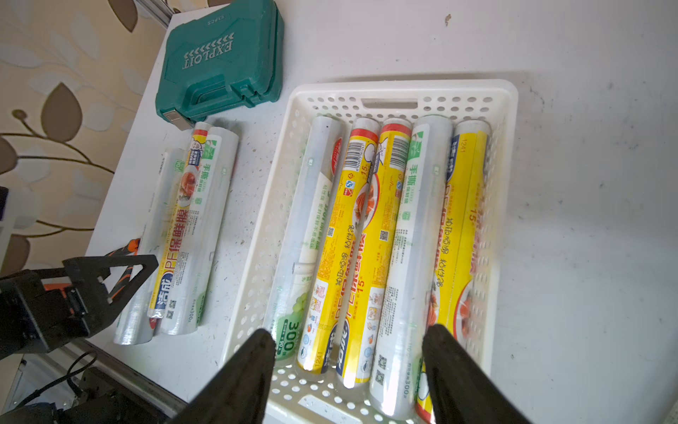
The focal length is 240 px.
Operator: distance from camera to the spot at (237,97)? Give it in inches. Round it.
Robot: Approx. 16in.
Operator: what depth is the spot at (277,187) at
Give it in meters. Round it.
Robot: Approx. 0.31m.
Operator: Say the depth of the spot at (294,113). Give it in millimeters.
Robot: Approx. 320mm.
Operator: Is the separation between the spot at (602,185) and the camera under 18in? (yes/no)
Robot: Yes.
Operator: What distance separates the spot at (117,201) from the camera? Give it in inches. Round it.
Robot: Approx. 20in.
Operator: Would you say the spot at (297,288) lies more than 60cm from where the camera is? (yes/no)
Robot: No.
